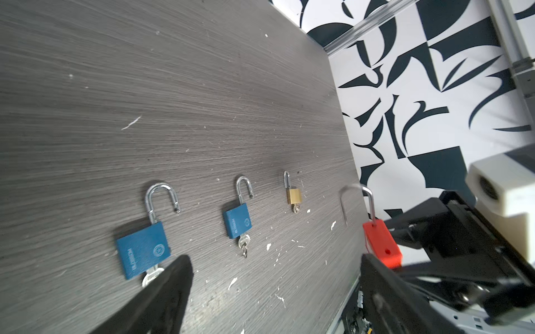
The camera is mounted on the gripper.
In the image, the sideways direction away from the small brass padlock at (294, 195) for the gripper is left.
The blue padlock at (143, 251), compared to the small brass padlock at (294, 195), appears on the left side in the image.
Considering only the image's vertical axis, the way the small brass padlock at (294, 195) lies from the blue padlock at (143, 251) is up.
